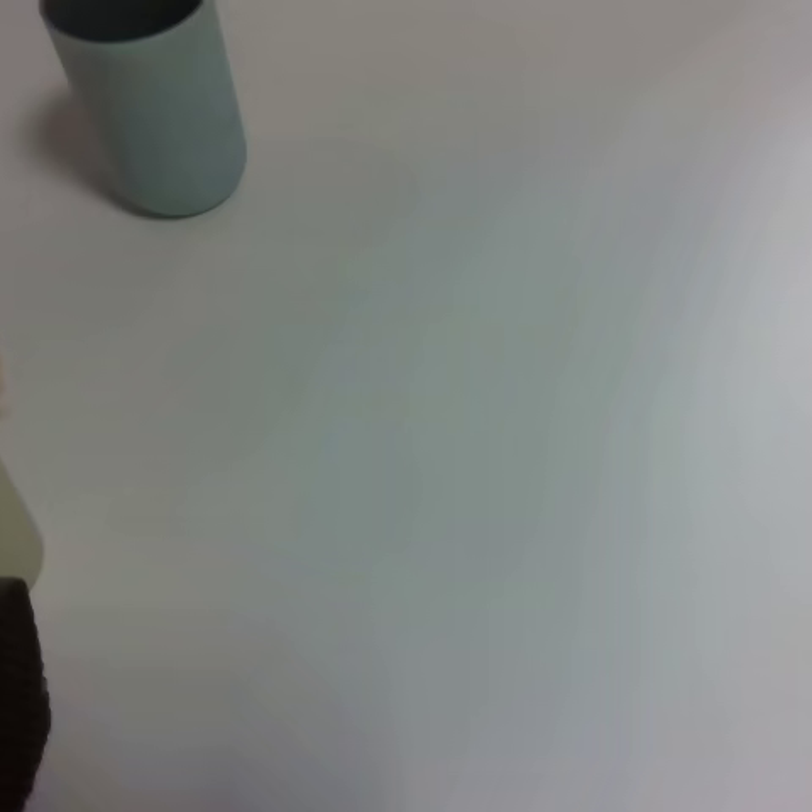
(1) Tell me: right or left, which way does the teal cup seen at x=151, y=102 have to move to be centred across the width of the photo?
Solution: right
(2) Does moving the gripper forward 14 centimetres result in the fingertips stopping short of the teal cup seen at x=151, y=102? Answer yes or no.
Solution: yes
